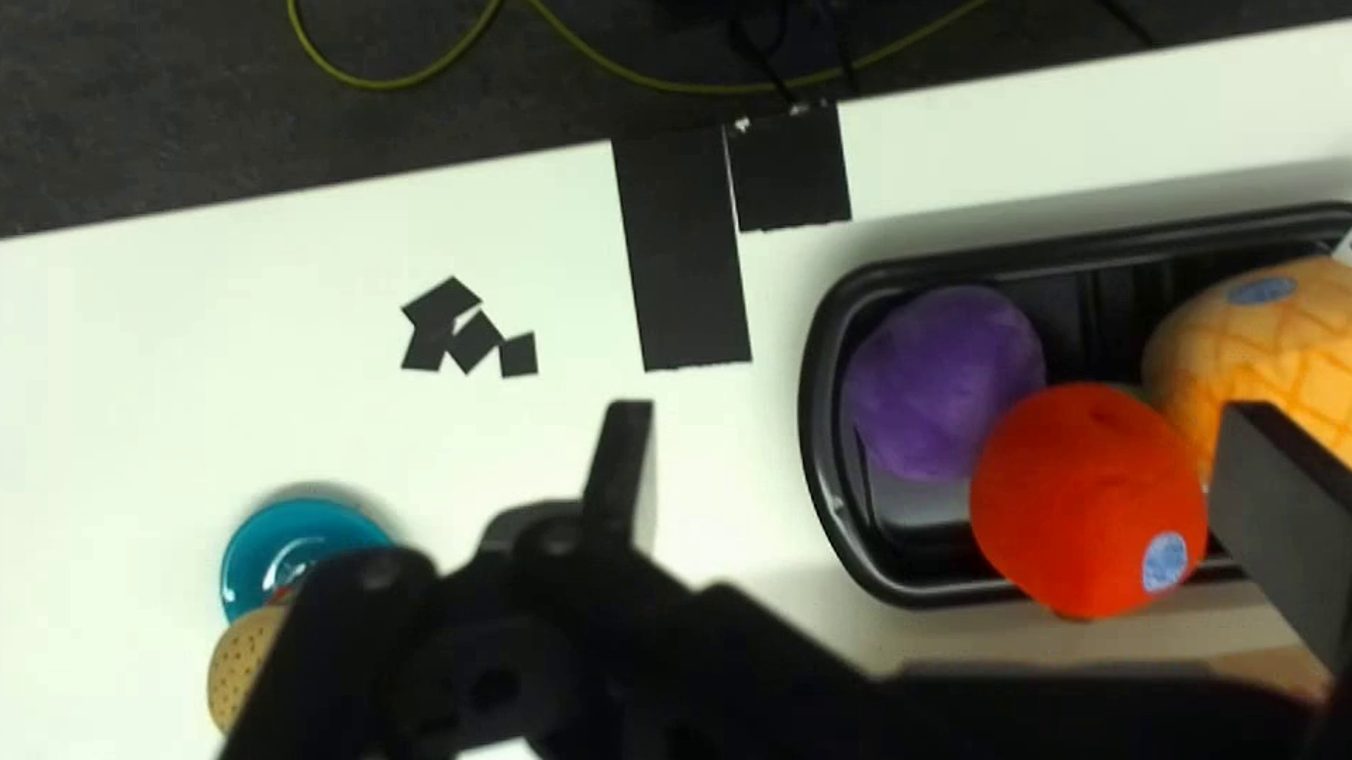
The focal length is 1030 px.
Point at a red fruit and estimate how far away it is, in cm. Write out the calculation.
Pixel: (1083, 498)
Endpoints: (1025, 592), (1159, 412)
Apparent size = √((1159 − 1025)² + (592 − 412)²) = 224 px
Actual size ≈ 7.7 cm
Distance = focal length × actual size / apparent size = 1030 × 7.7 / 224 = 35.4 cm
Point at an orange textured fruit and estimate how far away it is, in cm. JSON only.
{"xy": [1300, 358], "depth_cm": 35.4}
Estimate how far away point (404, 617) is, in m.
0.101
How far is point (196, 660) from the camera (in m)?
0.528
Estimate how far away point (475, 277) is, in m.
0.477
